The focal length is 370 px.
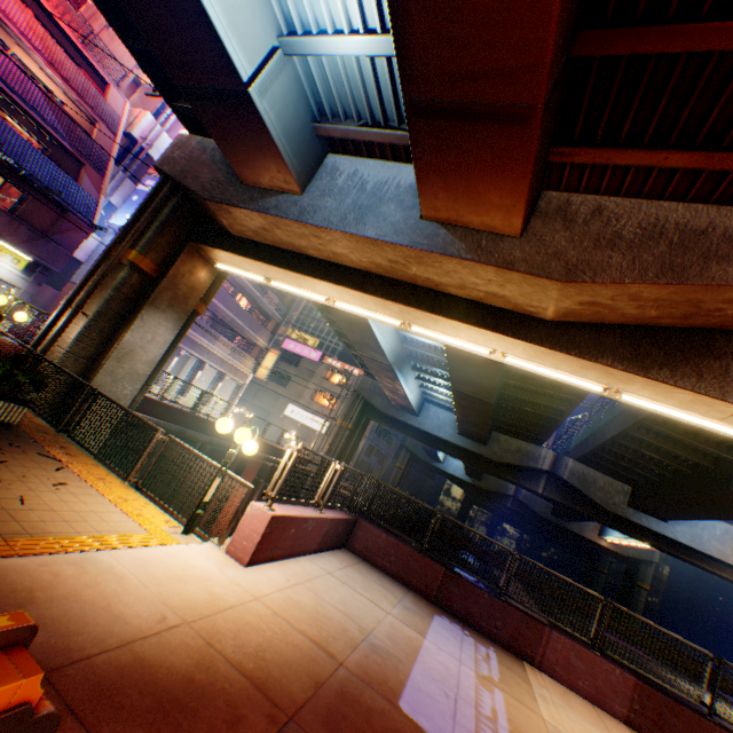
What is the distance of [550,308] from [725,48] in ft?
13.4

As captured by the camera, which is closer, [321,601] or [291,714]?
[291,714]

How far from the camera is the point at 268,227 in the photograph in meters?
9.96

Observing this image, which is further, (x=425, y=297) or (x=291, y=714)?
(x=425, y=297)

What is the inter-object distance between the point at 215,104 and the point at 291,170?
76.0 inches

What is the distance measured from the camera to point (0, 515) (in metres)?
4.23

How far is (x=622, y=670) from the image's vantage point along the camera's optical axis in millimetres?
8422

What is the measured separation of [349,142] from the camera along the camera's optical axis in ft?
29.8

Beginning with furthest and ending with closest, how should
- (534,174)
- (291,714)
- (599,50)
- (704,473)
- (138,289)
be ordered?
(704,473), (138,289), (534,174), (599,50), (291,714)

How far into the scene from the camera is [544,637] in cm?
900

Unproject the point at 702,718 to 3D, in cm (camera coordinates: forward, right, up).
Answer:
(782, 718, -752)

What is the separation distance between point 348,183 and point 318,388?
38069 millimetres

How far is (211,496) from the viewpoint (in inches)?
257

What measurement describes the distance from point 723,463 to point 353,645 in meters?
17.6

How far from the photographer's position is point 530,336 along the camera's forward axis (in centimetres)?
786

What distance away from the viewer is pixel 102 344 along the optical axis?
11.0 metres

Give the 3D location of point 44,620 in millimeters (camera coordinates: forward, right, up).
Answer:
(3146, -2768, -2178)

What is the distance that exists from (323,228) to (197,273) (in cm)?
609

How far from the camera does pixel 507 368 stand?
16.2m

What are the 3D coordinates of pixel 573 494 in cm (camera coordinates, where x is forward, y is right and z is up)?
(2542, 1434, -886)

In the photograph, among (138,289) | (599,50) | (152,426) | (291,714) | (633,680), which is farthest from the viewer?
(138,289)

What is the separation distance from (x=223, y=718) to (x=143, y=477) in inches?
213

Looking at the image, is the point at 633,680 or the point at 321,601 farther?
the point at 633,680
